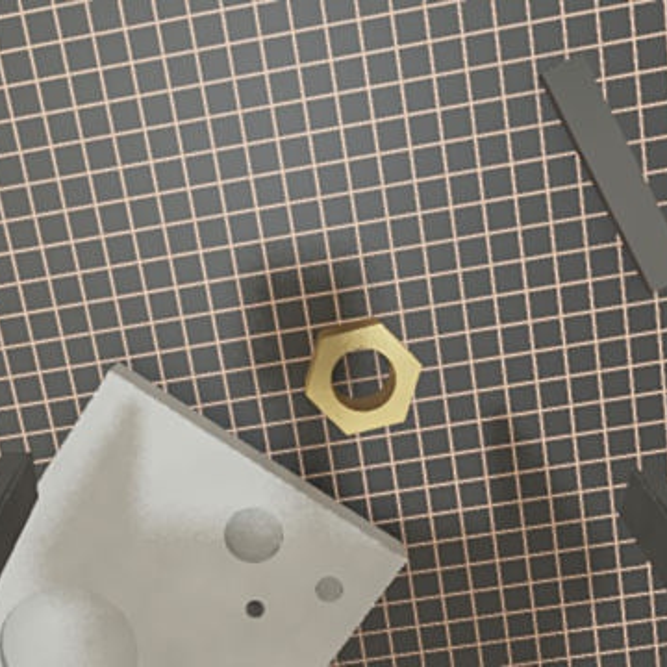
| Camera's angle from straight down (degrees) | 10 |
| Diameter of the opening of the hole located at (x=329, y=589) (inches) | 0.4 |
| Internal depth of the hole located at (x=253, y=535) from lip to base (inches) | 0.2 |
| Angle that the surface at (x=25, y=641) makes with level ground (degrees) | 0 |
